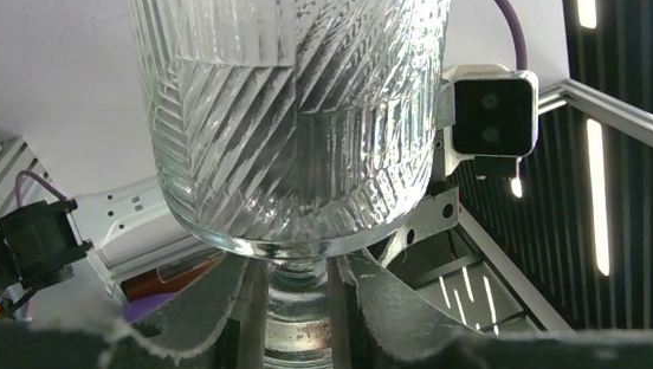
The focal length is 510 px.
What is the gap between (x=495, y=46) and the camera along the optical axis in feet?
2.98

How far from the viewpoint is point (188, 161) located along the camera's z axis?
100 mm

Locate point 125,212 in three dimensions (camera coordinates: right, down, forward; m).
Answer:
(-0.227, 0.031, 0.572)

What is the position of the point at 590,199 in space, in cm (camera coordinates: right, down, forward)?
(153.2, 8.3, 303.8)

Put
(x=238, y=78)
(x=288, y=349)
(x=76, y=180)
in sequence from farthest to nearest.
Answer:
(x=76, y=180)
(x=288, y=349)
(x=238, y=78)

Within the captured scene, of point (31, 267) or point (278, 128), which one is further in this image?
point (31, 267)

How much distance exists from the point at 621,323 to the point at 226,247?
3.72 metres

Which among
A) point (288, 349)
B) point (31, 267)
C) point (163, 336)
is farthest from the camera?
point (31, 267)

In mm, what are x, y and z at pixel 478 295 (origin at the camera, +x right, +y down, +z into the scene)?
(1327, 967, 4602)

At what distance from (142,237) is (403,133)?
90.8 centimetres

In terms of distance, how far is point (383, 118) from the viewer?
0.10 meters

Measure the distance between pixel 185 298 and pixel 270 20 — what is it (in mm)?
48

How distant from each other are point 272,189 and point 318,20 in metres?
0.03

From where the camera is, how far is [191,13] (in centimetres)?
8.3

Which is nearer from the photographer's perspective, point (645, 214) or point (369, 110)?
point (369, 110)

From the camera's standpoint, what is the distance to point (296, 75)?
0.283 feet

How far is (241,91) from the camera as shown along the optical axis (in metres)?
0.09

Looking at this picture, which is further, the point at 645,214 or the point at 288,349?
the point at 645,214

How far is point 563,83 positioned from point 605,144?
1.79m

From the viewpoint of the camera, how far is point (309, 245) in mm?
105

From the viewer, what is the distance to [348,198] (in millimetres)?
101

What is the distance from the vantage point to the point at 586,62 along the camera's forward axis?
229.9 cm

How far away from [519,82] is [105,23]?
67.2 centimetres
